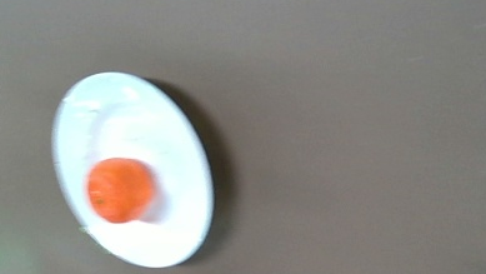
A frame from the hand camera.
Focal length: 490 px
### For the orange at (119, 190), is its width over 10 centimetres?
No

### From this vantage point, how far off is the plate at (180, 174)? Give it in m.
0.533 metres

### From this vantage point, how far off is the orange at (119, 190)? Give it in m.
0.524 metres

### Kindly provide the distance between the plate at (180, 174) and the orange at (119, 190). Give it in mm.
68 millimetres

